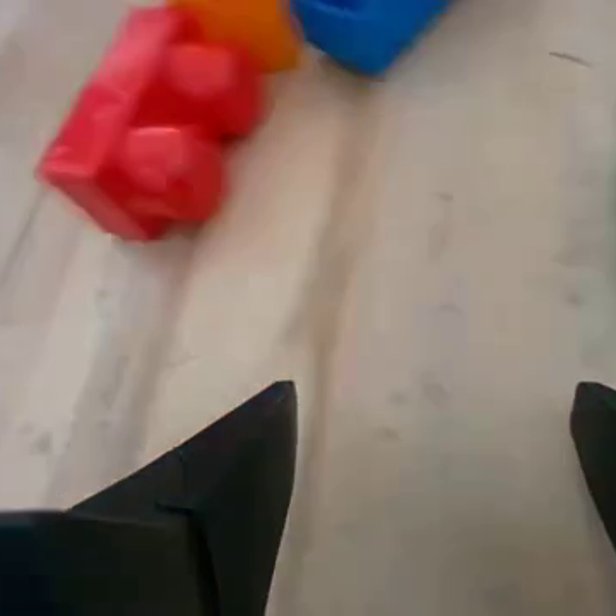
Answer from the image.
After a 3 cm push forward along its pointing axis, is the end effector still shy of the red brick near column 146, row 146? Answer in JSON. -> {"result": true}
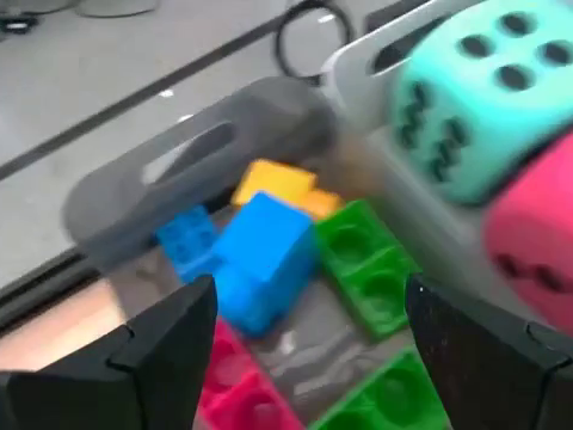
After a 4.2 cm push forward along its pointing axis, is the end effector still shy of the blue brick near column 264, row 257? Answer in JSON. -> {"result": true}
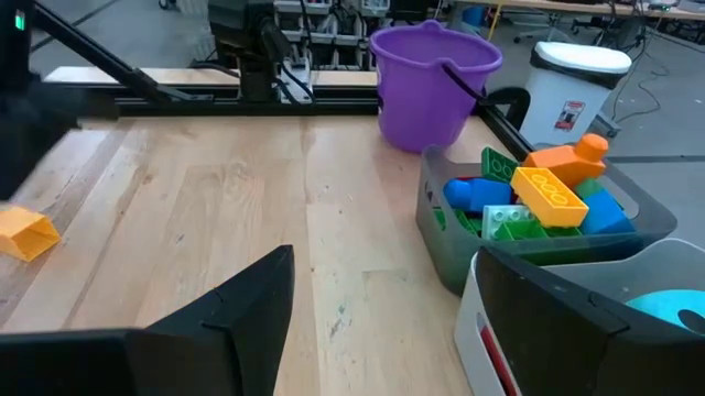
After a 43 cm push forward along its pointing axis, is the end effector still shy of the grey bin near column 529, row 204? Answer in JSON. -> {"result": false}
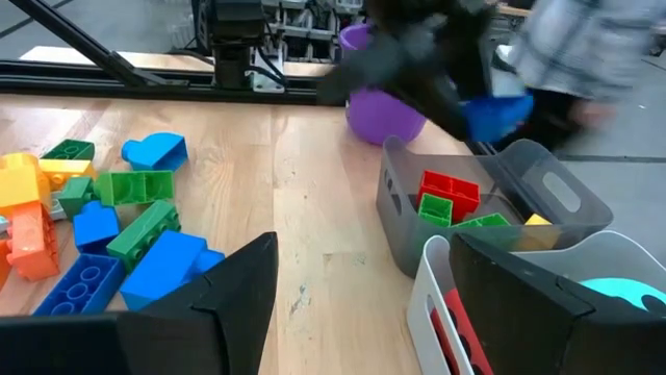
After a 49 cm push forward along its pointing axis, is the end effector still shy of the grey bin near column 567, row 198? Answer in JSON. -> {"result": false}
